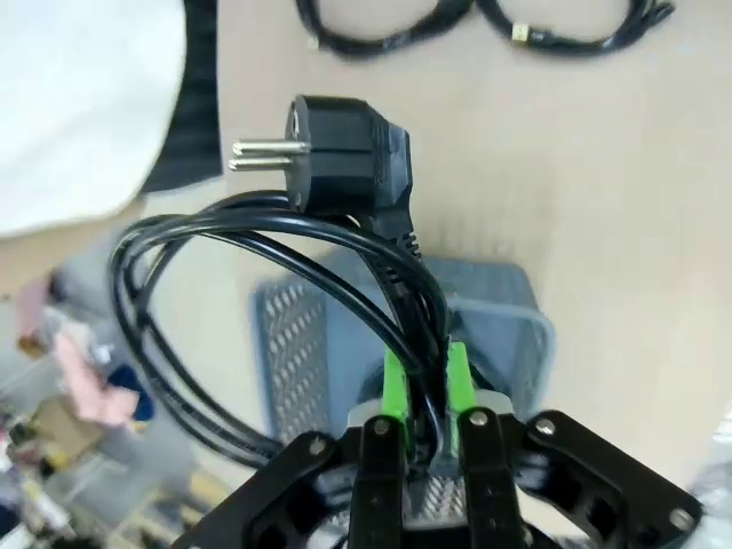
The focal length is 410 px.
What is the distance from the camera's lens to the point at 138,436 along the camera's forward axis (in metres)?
2.38

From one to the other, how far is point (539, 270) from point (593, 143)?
0.12 m

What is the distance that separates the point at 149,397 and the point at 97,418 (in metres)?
0.43

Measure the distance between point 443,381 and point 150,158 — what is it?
1.343ft

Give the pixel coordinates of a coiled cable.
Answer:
(344, 154)

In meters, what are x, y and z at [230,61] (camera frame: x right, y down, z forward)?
(-0.141, -0.225, 0.370)

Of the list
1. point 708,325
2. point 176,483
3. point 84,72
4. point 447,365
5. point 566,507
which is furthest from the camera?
point 176,483

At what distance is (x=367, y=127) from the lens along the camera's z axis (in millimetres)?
111

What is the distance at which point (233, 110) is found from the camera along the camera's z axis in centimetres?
38.9

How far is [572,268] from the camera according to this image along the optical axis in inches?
13.57

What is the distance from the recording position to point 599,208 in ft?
1.05

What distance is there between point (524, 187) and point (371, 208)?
261mm

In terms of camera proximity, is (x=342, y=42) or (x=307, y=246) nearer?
(x=342, y=42)

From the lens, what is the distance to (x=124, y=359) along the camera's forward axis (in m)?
2.14

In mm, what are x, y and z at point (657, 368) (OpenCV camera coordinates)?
(297, 90, 347)

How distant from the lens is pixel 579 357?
371 millimetres

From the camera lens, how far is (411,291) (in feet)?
0.43

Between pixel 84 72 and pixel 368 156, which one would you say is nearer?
pixel 368 156
